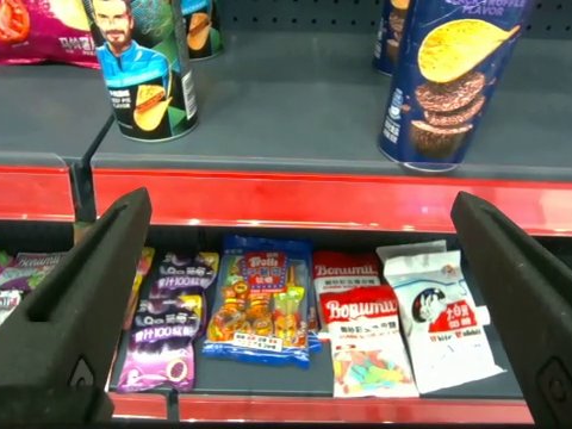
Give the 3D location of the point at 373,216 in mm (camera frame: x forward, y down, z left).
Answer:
(284, 2, -63)

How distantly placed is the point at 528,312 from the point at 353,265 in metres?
0.631

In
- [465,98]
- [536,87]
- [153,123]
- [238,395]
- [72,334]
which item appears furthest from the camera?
[238,395]

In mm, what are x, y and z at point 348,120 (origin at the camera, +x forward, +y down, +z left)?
(332, -79, -52)

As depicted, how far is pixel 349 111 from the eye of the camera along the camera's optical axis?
346 millimetres

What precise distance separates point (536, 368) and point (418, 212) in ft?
0.678

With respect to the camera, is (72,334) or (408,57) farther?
(408,57)

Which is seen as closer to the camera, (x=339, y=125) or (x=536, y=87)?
(x=339, y=125)

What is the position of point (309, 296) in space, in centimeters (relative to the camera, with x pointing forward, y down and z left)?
(66.0, 13.8, -3.8)

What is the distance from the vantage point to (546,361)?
0.082 m

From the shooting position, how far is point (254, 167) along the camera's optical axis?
277mm

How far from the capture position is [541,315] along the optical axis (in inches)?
3.28

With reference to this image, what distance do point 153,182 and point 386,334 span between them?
0.462 metres

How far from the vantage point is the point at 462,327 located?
620 millimetres

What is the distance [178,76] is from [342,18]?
0.959 feet

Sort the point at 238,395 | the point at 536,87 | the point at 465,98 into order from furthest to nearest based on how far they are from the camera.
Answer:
the point at 238,395 → the point at 536,87 → the point at 465,98

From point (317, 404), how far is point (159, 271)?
350 millimetres

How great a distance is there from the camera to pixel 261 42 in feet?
1.519

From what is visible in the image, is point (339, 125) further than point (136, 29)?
Yes

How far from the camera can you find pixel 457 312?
0.628 metres

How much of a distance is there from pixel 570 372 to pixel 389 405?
0.558 meters

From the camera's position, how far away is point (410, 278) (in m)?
0.661

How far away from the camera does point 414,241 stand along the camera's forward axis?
742mm
